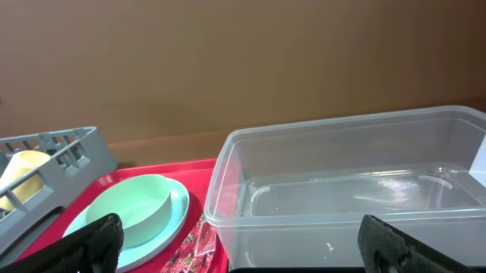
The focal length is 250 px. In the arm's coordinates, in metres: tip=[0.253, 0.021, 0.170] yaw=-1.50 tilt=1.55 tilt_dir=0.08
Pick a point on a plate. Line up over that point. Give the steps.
Plate: at (135, 255)
Spot straight below the gripper: below the picture
Error right in the picture ≈ -0.161 m
Error up in the picture ≈ 0.134 m
Picture right, in the arm's axes = (cos(yaw), sin(yaw)) = (cos(-1.50), sin(-1.50)) = (0.071, -0.997)
Picture up, in the arm's axes = (-sin(yaw), cos(yaw)) = (0.997, 0.071)
Move = error right · picture right + error up · picture up = -0.161 · (0.071, -0.997) + 0.134 · (0.997, 0.071) = (0.122, 0.170) m
Target = tip + move = (0.253, 0.021) + (0.122, 0.170) = (0.375, 0.191) m
Length of the move = √(0.122² + 0.170²) = 0.209 m
Lined up before the move (within 0.02 m)? 0.209 ≥ 0.02, so no
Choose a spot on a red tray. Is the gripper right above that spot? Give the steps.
Red tray: at (191, 173)
Spot straight below the gripper: below the picture
Error right in the picture ≈ -0.129 m
Error up in the picture ≈ 0.320 m
Picture right, in the arm's axes = (cos(yaw), sin(yaw)) = (cos(-1.50), sin(-1.50)) = (0.071, -0.997)
Picture up, in the arm's axes = (-sin(yaw), cos(yaw)) = (0.997, 0.071)
Move = error right · picture right + error up · picture up = -0.129 · (0.071, -0.997) + 0.320 · (0.997, 0.071) = (0.310, 0.151) m
Target = tip + move = (0.253, 0.021) + (0.310, 0.151) = (0.563, 0.172) m
Length of the move = √(0.310² + 0.151²) = 0.345 m
Lined up (within 0.02 m)? 0.345 ≥ 0.02, so no
